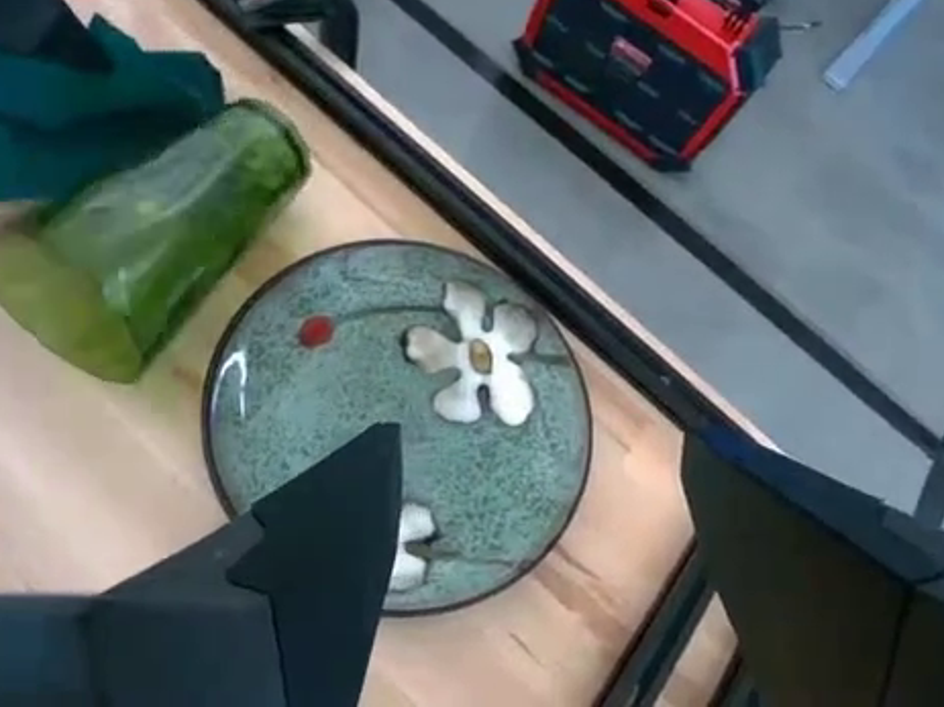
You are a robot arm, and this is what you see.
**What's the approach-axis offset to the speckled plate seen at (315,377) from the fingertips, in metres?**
about 0.244 meters

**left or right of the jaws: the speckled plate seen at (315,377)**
left

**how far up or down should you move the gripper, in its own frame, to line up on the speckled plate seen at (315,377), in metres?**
down: 0.094 meters

